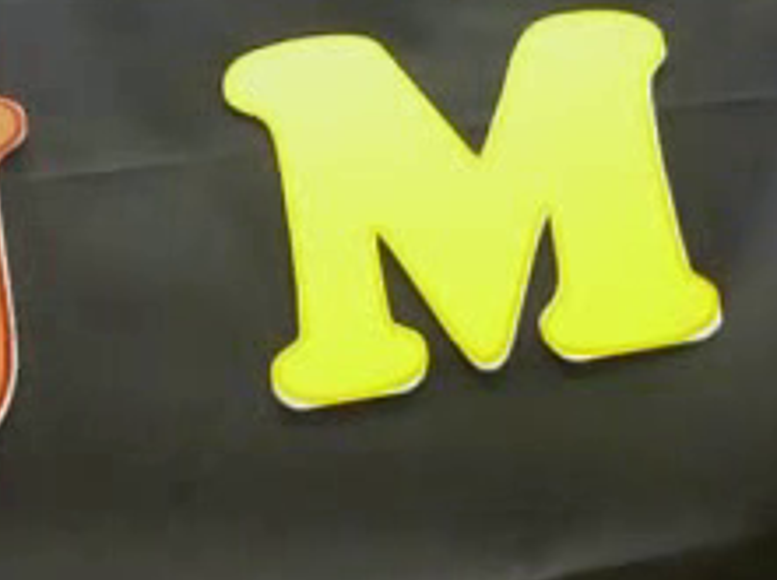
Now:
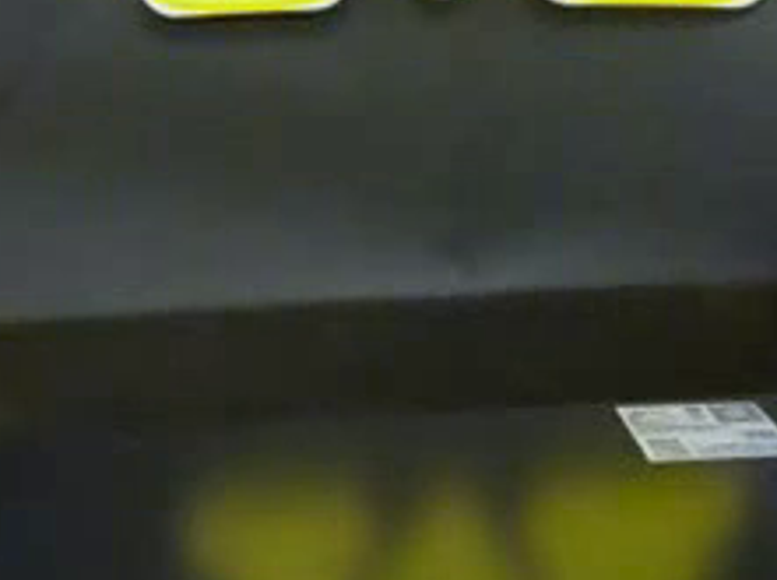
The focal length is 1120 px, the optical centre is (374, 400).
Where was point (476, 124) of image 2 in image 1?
[523, 455]
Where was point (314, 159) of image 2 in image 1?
[419, 498]
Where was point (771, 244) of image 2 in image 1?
[745, 505]
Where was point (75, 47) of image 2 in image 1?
[229, 436]
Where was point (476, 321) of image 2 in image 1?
out of view
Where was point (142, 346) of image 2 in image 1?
out of view
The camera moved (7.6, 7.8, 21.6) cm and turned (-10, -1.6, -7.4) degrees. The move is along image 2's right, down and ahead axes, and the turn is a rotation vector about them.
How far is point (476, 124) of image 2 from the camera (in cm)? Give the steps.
Match in image 1: (523, 455)
Lens distortion: too large to triangulate
Estimated depth: about 51.3 cm
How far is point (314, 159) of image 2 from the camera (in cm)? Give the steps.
Match in image 1: (419, 498)
Lens distortion: too large to triangulate
Estimated depth: about 50.9 cm
